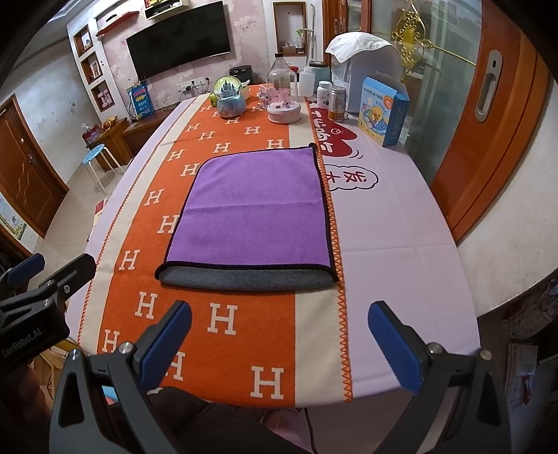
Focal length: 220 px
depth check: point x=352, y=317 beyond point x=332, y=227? no
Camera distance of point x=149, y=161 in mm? 555 millimetres
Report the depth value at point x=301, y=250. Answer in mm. 343 millimetres
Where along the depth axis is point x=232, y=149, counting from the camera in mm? 526 millimetres
